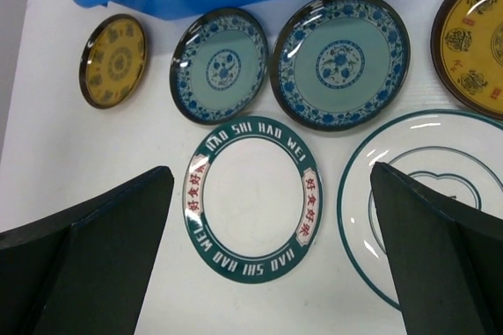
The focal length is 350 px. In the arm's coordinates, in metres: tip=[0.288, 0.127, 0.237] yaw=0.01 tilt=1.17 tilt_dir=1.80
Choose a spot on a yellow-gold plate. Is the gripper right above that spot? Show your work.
Yellow-gold plate: at (497, 31)
Where the gripper would land: (379, 192)
Error right in the image ≈ 0.116 m
Error up in the image ≈ 0.137 m
Image right, in the arm's axes = (cos(yaw), sin(yaw)) = (cos(0.01), sin(0.01)) = (1.000, 0.010)
Image up, in the arm's axes = (-sin(yaw), cos(yaw)) = (-0.010, 1.000)
Move = error right × image right + error up × image up = 0.116 × (1.000, 0.010) + 0.137 × (-0.010, 1.000) = (0.115, 0.138) m
New position = tip + move = (0.288, 0.127) + (0.115, 0.138) = (0.403, 0.265) m
Length of the move = √(0.115² + 0.138²) = 0.180 m
Lined up (within 0.02 m)? 0.180 ≥ 0.02, so no
